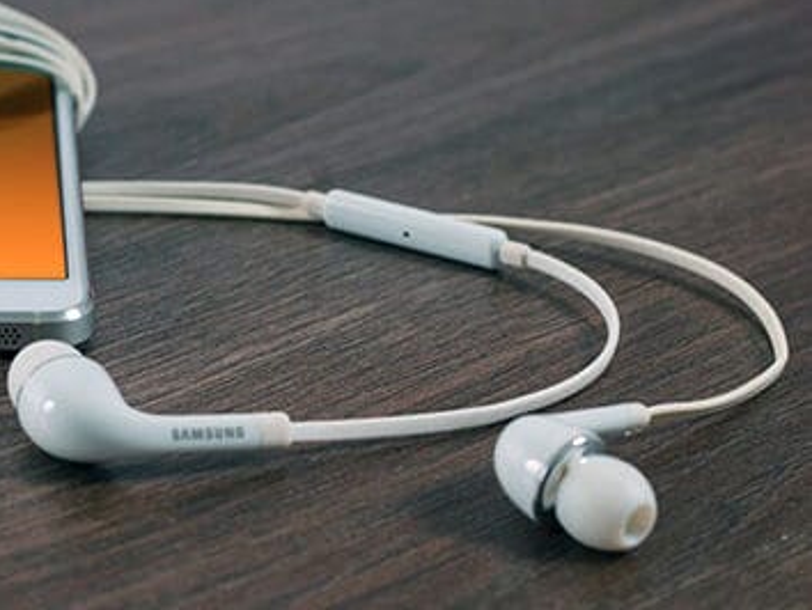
the earbud located at (113,425) depth (from camera): 16.6 inches.
the earbud located at (113,425) long side: 1.5 inches.
